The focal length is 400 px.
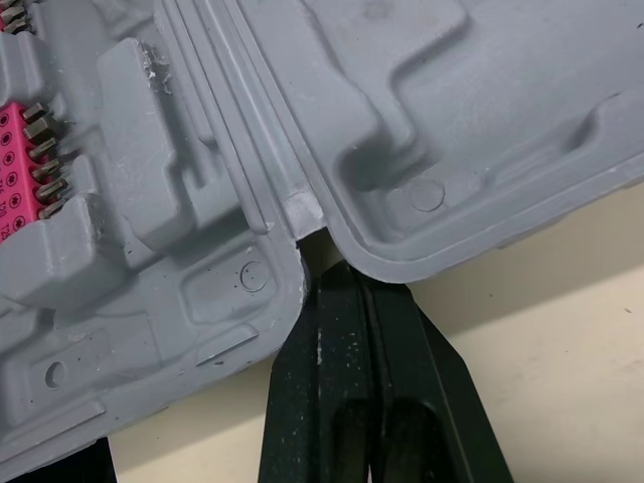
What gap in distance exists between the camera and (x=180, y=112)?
10.6 centimetres

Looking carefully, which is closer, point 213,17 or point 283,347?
point 283,347

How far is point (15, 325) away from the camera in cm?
10.9

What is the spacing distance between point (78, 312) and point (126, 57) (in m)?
0.073

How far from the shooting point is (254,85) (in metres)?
0.094

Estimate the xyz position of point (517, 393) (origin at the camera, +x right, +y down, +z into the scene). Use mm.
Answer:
(42, 32, 84)

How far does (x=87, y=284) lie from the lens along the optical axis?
0.351 feet

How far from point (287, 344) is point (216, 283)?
3.9cm

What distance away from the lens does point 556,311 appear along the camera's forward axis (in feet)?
0.279

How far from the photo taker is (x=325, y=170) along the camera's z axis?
8.1cm

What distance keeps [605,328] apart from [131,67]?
135 millimetres

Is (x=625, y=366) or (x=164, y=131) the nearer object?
(x=625, y=366)

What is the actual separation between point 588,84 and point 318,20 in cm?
6.3

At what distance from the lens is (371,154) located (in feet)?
0.277

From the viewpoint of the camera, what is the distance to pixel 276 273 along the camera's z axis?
0.264 ft

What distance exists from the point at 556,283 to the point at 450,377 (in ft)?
0.131

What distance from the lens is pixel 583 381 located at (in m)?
0.082

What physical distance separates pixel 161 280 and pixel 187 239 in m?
0.015

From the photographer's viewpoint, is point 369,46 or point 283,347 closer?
point 283,347

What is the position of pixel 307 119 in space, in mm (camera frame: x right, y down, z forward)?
(-4, -27, 86)

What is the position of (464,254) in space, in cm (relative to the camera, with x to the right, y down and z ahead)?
(2.5, 0.2, 6.9)
